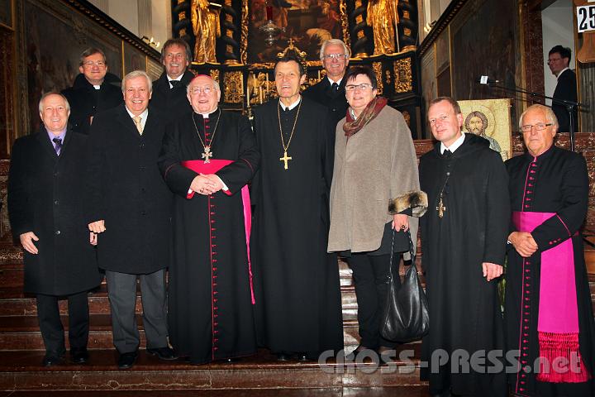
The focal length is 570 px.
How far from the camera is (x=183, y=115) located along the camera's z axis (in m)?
4.41

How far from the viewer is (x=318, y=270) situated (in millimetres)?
3967

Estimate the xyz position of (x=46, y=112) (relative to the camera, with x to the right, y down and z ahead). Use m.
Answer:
(-1.78, -0.61, 4.07)

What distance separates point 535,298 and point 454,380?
0.68m

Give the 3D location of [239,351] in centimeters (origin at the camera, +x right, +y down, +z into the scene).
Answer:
(-40, 106, 398)

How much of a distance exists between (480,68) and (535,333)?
785cm

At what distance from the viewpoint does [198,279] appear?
3.95 m

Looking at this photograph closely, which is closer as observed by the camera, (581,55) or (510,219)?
(510,219)

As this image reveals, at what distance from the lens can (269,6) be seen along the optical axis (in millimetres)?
14555

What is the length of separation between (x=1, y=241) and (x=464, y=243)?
4.77 m

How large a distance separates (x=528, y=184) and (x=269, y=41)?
1148cm

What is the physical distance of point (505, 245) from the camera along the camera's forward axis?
10.9 ft

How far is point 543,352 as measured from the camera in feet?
11.0

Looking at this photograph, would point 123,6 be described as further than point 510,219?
Yes

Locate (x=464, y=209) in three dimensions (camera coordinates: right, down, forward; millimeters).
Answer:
(994, 66, 3404)

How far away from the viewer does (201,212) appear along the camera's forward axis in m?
3.96

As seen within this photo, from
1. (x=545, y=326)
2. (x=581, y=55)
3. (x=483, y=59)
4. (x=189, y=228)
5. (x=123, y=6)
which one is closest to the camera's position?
(x=545, y=326)

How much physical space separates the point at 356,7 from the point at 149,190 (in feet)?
41.2

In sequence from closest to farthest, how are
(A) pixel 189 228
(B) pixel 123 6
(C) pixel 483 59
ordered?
(A) pixel 189 228
(C) pixel 483 59
(B) pixel 123 6

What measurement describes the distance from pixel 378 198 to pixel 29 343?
3.02 m

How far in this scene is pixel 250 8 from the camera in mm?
15836

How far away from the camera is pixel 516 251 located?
349 centimetres
